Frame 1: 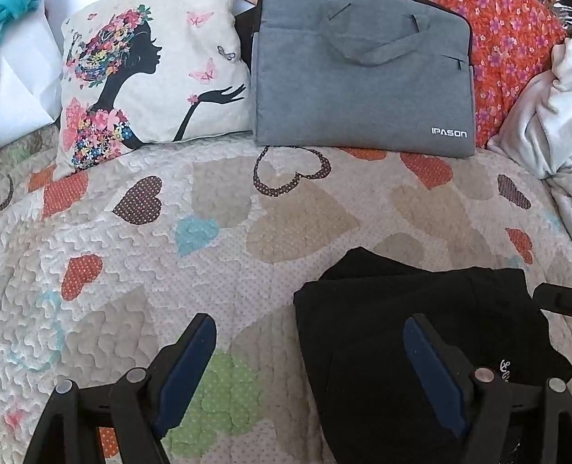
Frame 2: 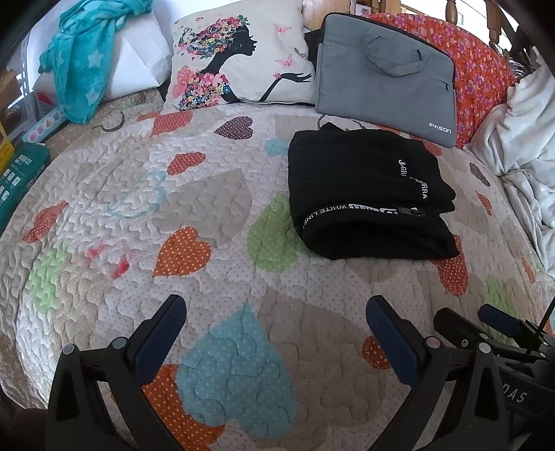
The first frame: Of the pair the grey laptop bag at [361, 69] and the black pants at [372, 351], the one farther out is the grey laptop bag.
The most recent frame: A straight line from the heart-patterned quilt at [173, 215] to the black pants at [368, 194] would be 20 cm long.
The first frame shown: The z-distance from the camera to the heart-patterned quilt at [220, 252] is 28 cm.
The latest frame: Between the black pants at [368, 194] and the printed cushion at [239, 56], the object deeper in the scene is the printed cushion.
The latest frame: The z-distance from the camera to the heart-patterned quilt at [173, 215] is 22 cm.
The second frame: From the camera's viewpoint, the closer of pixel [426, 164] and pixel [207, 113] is pixel [426, 164].
